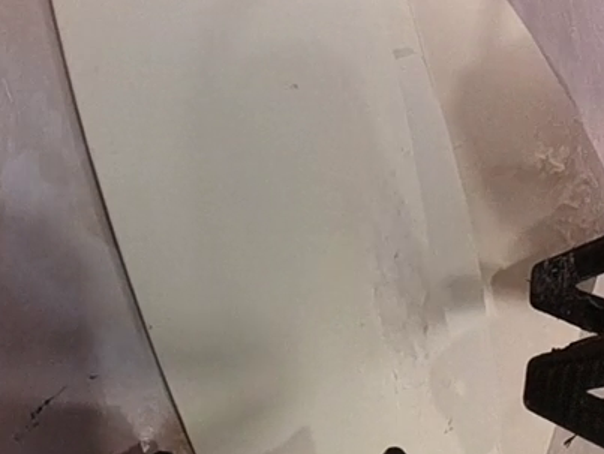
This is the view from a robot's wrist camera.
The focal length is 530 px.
In this image, the depth of the surface at (513, 399) is roughly 18.8 cm.
The straight-line distance between the surface at (366, 44) and the surface at (513, 399) is 14.2 cm.
From the surface at (357, 435) to the surface at (233, 62) it is 10.2 cm.
